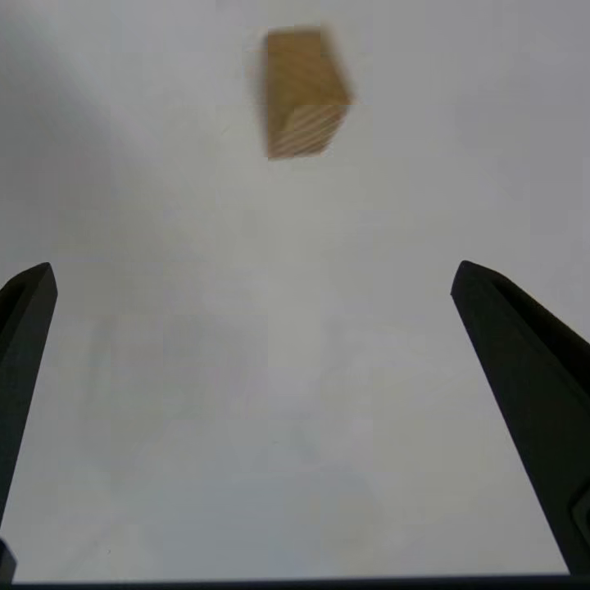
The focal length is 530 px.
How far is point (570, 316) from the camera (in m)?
0.328
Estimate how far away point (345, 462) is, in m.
0.318
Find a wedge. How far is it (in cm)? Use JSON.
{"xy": [304, 92], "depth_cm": 19.7}
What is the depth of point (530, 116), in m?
0.257
